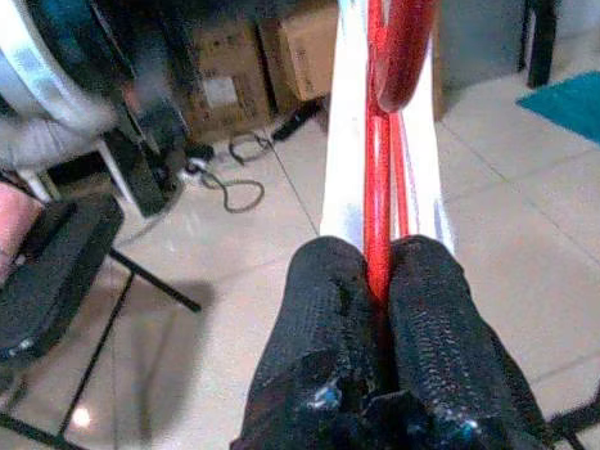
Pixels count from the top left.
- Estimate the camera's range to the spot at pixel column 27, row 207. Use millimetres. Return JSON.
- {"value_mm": 970}
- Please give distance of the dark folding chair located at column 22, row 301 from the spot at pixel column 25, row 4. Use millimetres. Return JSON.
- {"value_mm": 817}
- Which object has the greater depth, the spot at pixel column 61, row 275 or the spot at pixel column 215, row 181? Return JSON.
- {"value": "spot at pixel column 215, row 181"}
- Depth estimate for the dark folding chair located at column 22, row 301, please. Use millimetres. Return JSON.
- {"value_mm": 869}
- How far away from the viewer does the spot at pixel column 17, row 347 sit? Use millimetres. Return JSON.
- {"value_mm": 812}
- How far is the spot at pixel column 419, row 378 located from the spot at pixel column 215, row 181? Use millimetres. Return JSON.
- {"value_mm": 1543}
